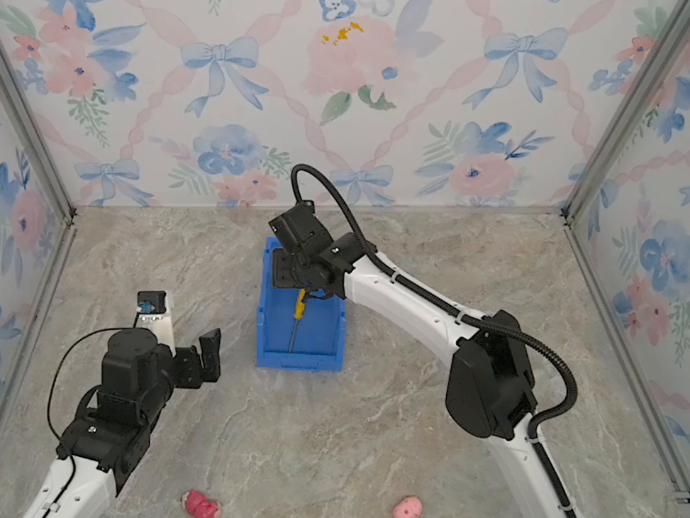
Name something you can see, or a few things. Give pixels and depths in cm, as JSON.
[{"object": "dark pink toy", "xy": [204, 511], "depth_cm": 79.0}]
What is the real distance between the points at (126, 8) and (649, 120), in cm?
98.4
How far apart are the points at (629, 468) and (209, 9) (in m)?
1.04
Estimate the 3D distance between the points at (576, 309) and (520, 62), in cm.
49.1
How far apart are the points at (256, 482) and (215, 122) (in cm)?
68.6
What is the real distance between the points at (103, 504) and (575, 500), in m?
0.71
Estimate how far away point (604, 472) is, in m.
0.86
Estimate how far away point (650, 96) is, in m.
0.99
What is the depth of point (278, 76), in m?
1.01
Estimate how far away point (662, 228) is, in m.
0.97
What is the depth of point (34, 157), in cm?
109.9
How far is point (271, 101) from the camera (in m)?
1.05
